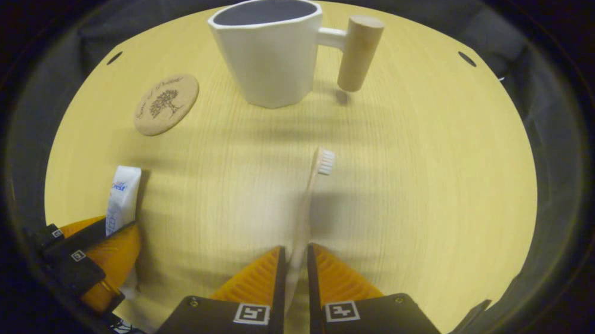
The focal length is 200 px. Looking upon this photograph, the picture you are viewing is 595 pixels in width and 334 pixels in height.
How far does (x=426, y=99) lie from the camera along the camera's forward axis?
0.544ft

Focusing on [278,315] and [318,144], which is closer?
[278,315]

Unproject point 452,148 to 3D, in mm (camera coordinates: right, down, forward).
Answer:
(153, -27, 150)

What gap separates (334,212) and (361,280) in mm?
57

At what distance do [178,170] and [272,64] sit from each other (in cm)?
11.2

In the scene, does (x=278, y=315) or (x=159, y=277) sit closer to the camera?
(x=278, y=315)

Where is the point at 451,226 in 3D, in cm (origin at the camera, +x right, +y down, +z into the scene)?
(13.9, 5.3, 12.8)

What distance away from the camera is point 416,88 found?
0.556ft

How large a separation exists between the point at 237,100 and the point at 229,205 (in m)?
0.100

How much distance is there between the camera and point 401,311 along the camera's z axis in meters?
0.051

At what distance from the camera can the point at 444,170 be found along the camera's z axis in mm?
143

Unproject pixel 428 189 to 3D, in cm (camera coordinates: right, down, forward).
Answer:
(11.0, 1.7, 13.7)

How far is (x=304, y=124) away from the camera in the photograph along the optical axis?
15.0 centimetres

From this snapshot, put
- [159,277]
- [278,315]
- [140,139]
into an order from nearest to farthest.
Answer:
[278,315]
[159,277]
[140,139]

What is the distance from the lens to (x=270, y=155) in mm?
142

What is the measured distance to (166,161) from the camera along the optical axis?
0.453ft

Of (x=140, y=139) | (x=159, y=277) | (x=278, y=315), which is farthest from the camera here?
(x=140, y=139)

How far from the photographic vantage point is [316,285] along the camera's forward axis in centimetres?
8.5

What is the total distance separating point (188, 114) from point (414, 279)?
0.253 meters

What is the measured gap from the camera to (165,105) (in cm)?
15.1

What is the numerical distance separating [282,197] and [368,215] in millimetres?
64

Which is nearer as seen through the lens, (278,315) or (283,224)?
(278,315)

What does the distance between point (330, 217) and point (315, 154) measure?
5.2cm
